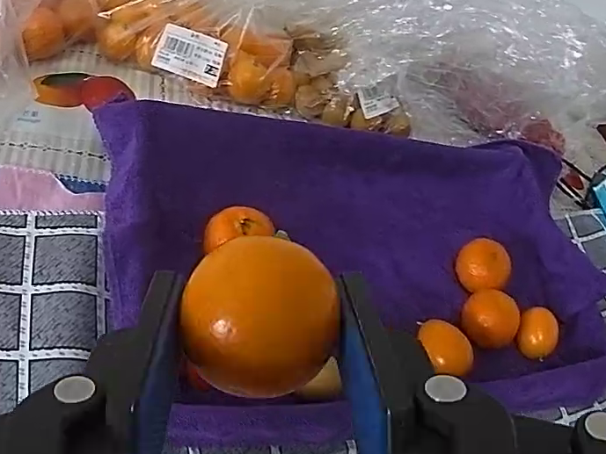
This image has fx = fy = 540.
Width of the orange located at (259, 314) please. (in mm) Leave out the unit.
30
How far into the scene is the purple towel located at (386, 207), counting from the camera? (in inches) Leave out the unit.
15.4
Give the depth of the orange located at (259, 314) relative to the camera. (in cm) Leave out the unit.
9.5
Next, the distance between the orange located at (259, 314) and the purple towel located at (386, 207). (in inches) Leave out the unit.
12.3
